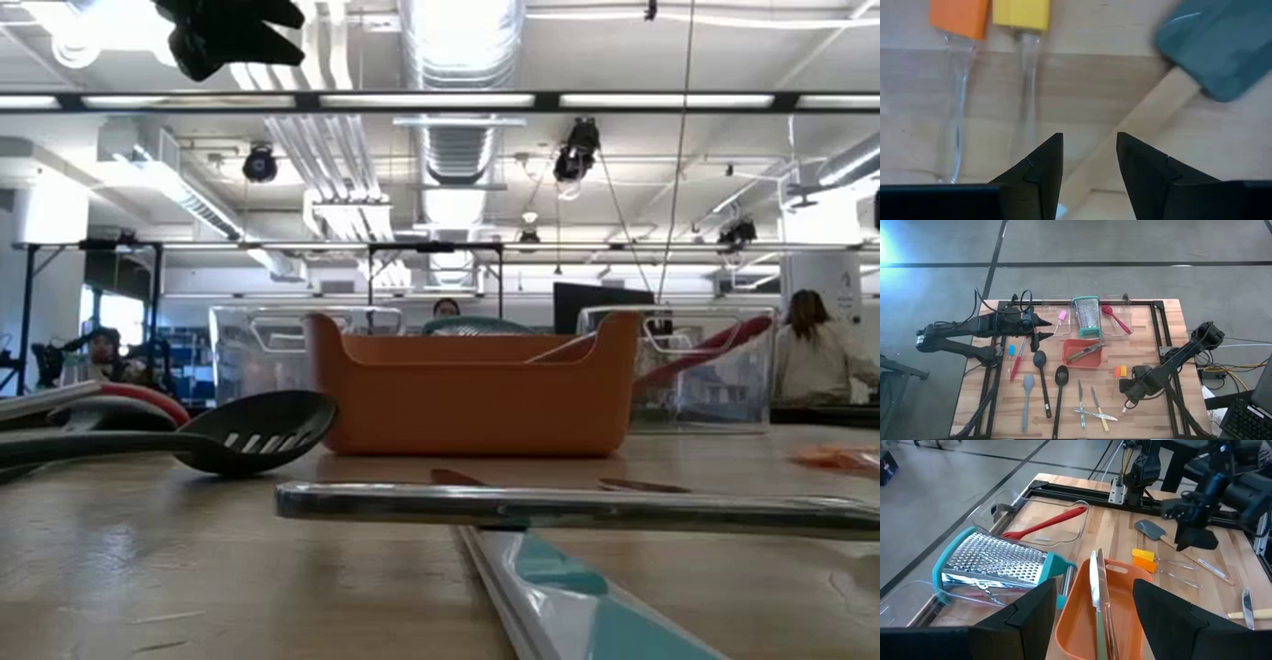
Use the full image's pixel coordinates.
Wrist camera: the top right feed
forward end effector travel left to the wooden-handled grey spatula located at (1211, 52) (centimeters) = 1.3
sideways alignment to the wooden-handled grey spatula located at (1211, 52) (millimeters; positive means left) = -62
